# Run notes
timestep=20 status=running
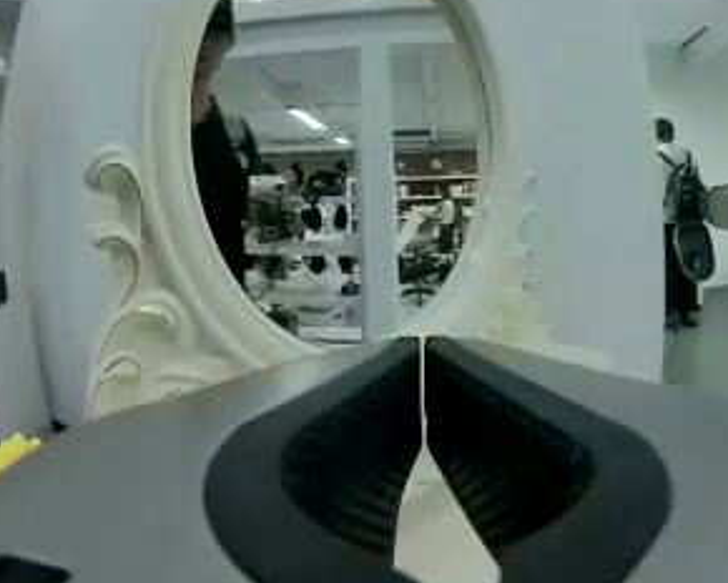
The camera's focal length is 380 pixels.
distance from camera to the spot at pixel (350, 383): 95mm
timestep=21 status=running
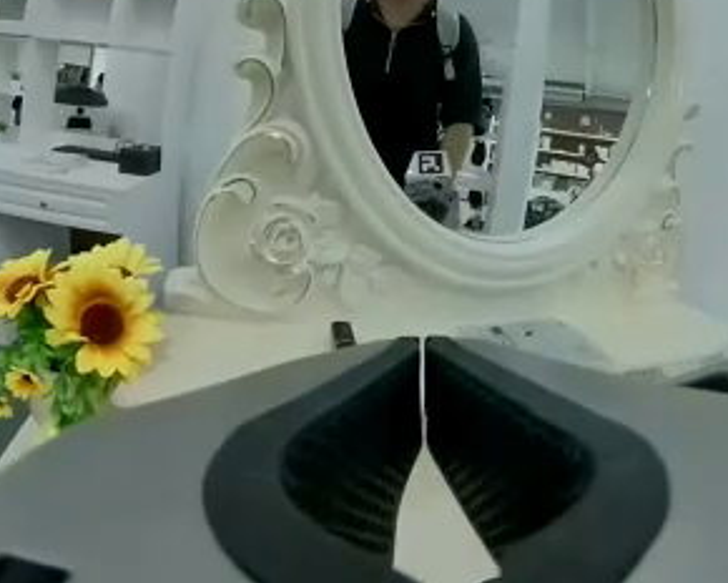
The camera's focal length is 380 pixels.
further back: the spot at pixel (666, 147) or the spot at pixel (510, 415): the spot at pixel (666, 147)
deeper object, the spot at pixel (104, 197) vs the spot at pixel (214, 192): the spot at pixel (104, 197)
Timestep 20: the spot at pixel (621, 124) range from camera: 713mm
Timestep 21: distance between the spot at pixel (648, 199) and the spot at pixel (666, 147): 80mm
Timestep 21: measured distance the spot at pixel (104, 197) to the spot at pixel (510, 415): 1426mm
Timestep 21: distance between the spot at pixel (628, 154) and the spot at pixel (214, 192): 518mm
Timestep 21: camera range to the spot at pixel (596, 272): 468mm
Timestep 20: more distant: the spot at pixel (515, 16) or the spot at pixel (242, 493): the spot at pixel (515, 16)
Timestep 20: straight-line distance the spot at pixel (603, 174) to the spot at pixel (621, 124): 142mm
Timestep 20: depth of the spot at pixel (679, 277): 2583mm
